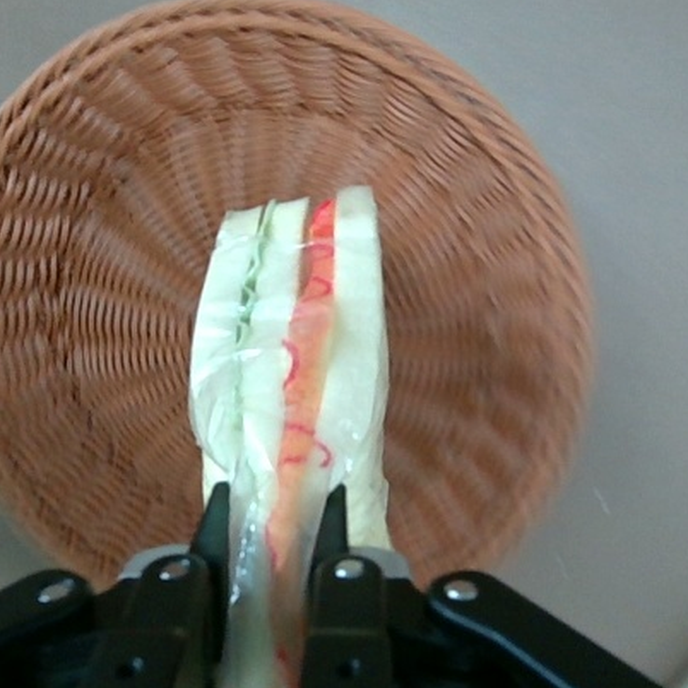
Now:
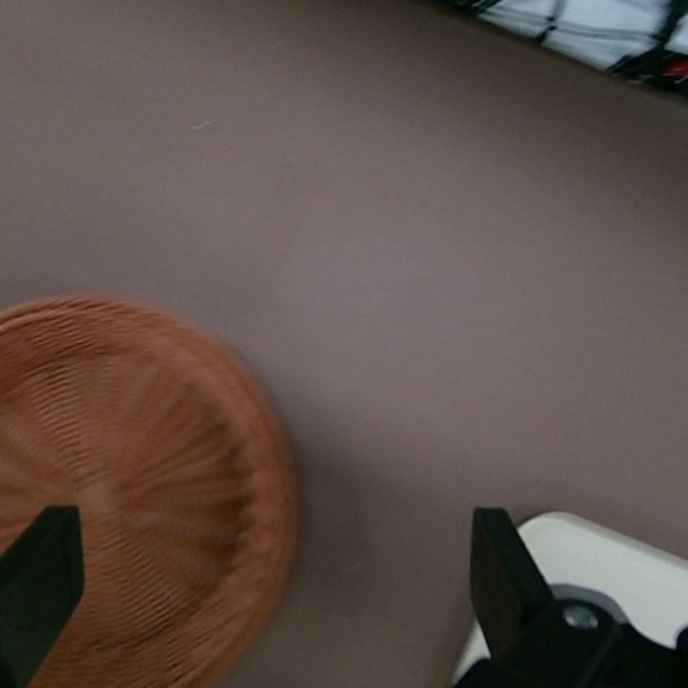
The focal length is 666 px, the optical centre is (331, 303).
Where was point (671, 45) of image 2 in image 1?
out of view
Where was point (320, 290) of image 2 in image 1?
[680, 70]
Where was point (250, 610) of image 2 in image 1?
[474, 544]
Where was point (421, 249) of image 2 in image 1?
out of view
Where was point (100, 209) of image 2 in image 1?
out of view
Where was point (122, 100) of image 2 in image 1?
out of view
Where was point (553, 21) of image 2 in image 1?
out of view
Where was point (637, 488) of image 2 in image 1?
out of view
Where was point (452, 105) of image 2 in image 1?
out of view
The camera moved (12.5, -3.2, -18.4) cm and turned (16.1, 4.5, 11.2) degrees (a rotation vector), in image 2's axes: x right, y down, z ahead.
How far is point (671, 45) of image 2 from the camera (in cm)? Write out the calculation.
Match in image 1: out of view, so can't triangulate
Depth ≈ 49.9 cm
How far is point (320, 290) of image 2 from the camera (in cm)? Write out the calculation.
Match in image 1: (680, 70)
Lens distortion: small
Without the rotation = (680, 70) rotated by (-16.1, -4.5, -11.2) degrees = (567, 218)
Disparity in x = 567 - 320 = 247 px
Pixels from centre = 567 - 331 = 236 px
Depth = (focal length × move right - pixels from centre × move ahead) / disparity = (666 × 12.5 - 236 × (-18.4)) / 247 = (8325 - (-4342.4)) / 247 = 12667.4 / 247 = 51.3 cm
